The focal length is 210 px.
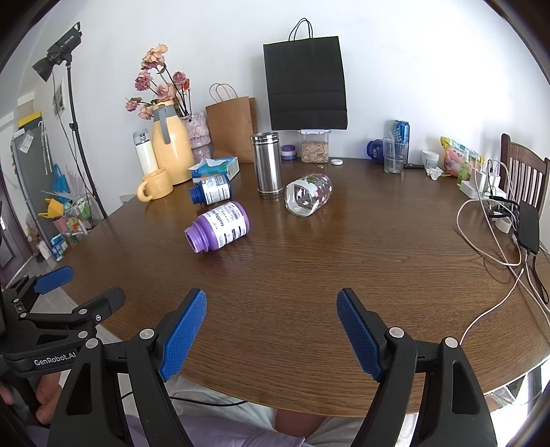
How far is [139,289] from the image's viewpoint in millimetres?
286

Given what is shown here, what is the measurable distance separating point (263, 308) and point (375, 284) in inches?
5.83

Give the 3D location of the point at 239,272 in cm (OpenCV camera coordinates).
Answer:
(-4.8, 5.7, 30.1)

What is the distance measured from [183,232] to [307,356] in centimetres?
34.4

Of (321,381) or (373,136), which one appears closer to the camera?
(321,381)

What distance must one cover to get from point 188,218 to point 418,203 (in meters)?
0.544

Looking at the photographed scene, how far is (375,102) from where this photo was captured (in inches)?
23.62

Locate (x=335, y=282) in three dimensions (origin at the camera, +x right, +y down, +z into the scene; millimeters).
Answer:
(82, 64, 264)

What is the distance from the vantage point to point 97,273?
1.071 ft

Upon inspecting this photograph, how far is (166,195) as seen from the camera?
2.046ft

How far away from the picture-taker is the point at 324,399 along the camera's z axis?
0.143 meters

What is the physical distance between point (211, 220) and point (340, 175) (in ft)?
1.393

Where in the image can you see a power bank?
(528, 226)

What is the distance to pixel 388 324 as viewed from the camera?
0.197m

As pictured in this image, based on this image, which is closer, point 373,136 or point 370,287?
point 370,287

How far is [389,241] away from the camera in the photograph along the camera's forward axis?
0.313 metres

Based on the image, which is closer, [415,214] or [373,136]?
[415,214]

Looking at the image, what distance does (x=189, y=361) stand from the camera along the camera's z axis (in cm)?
18.7
